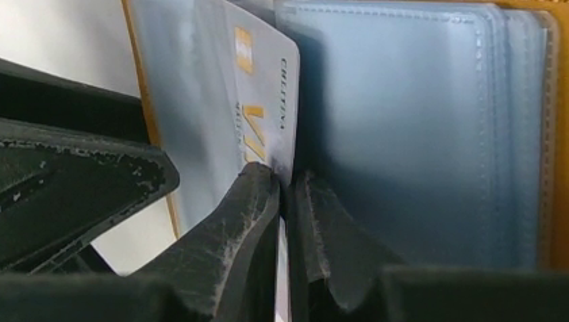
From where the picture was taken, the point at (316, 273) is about 3in away.
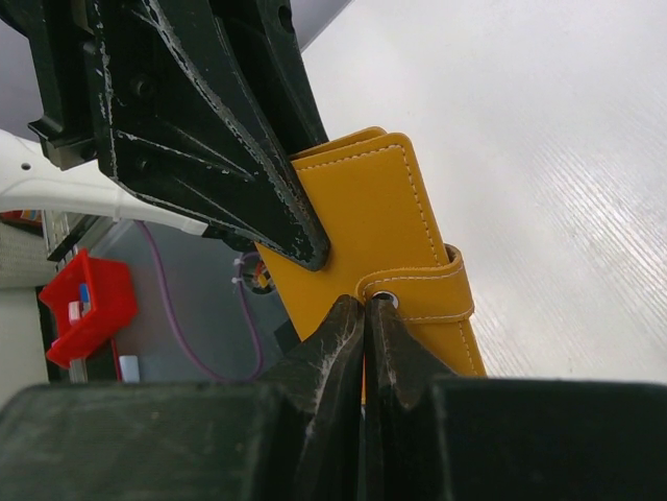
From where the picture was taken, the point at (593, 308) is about 15in away.
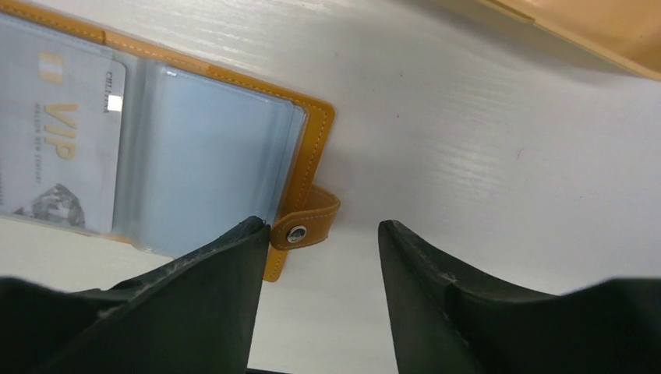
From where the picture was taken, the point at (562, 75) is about 6in away.
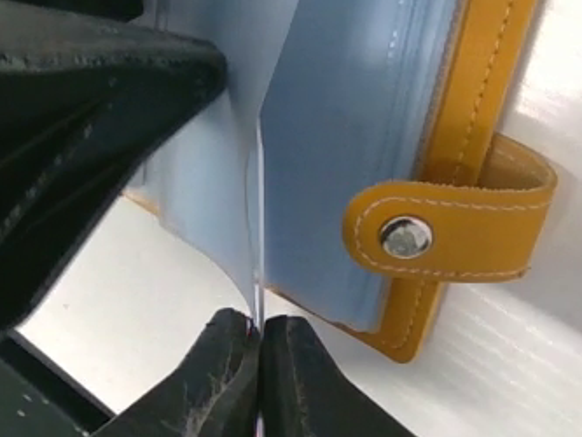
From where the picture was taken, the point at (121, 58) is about 5in away.
